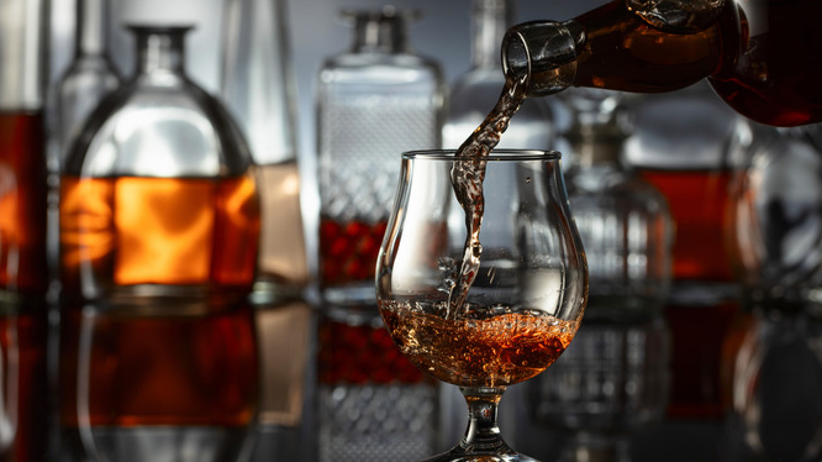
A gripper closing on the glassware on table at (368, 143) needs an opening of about 0.08 meters.
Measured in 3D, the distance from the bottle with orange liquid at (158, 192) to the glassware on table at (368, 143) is 0.15 meters.
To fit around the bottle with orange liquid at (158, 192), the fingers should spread 0.13 meters.
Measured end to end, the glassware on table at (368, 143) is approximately 0.21 meters.
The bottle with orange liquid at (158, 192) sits 1.36 meters from the camera.
